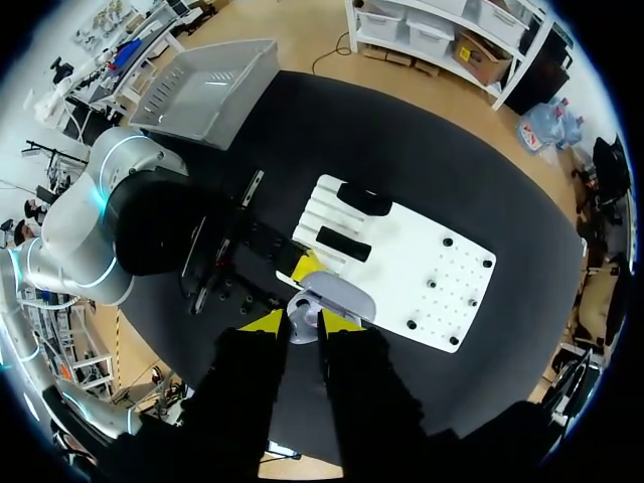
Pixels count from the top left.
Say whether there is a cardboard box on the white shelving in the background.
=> Yes, there is.
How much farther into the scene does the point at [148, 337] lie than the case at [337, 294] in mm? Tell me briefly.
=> About 231 mm further away.
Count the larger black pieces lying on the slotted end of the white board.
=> Two
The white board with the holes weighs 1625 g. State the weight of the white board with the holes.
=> 1625 g
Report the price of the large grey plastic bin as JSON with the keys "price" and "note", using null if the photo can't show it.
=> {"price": null, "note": "The photo can't show what the bin cost."}
